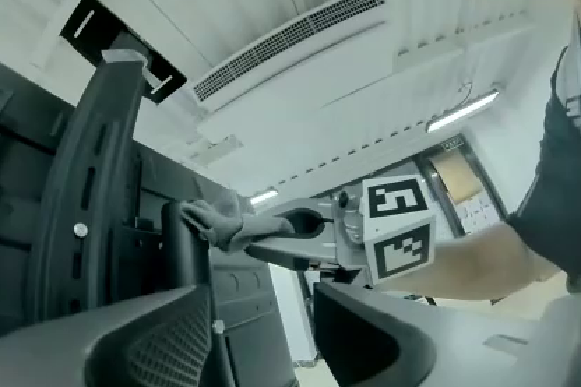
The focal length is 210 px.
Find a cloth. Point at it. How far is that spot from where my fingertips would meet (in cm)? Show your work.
Where the fingertips would meet: pixel (277, 283), depth ≈ 11.0 cm
Cloth: pixel (222, 222), depth ≈ 20.3 cm
Ahead = object depth - fingertip depth = 20.3 - 11.0 = 9.3 cm
Right of the fingertips ≈ -4.7 cm
Down from the fingertips ≈ -1.7 cm
Total distance = √(ahead² + right² + down²) = √(9.3² + (-4.7)² + (-1.7)²) = 10.6 cm
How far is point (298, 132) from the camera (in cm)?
249.9
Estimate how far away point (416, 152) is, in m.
3.228
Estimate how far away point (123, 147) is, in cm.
21.7
